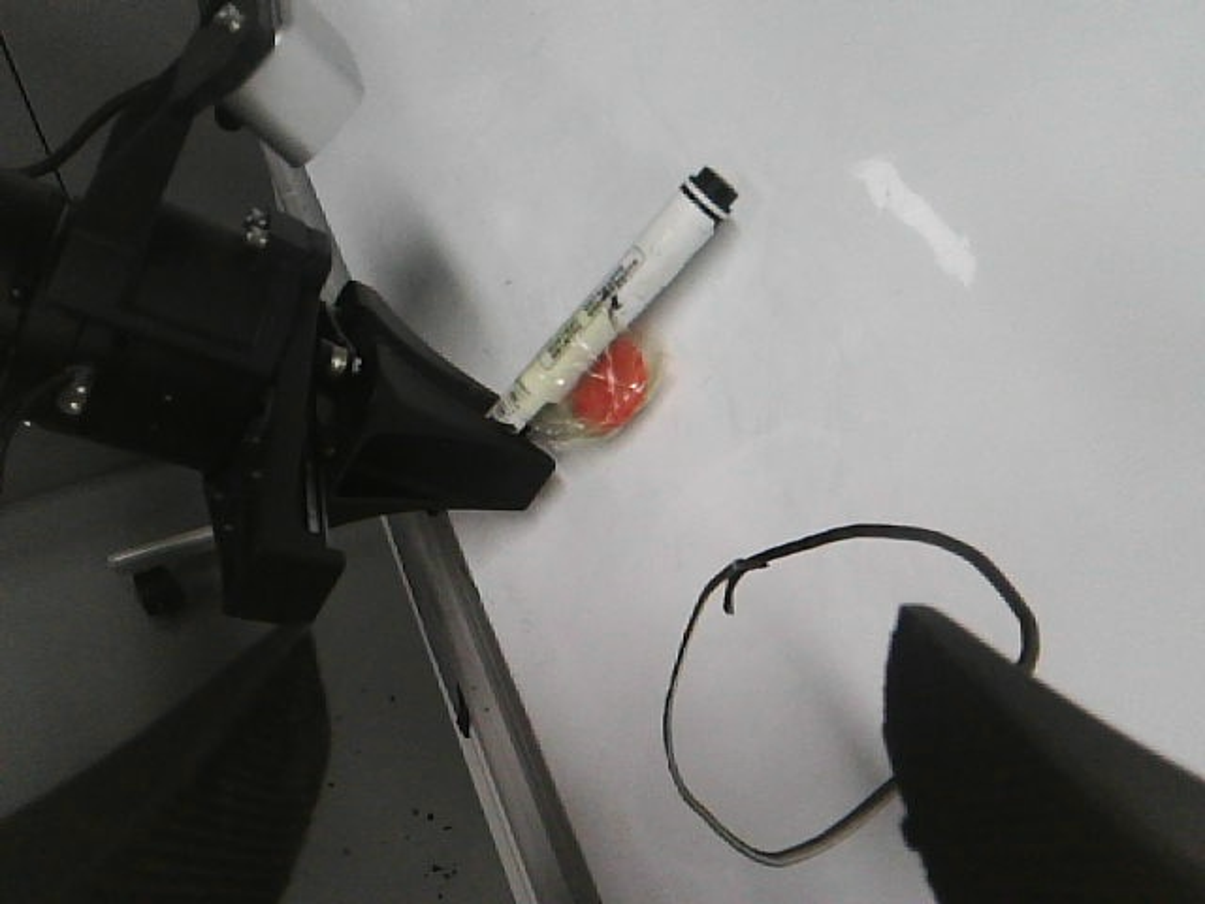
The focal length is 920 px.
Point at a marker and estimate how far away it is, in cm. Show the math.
Location: (680, 230)
Opposite edges: (512, 426), (723, 180)
Size in pixels = √((723 − 512)² + (426 − 180)²) = 324 px
Real size ≈ 9.7 cm
Depth = focal length × real size / size in pixels = 920 × 9.7 / 324 = 27.5 cm
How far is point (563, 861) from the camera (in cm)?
27.1
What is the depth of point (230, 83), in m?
0.20
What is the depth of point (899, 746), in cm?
10.5
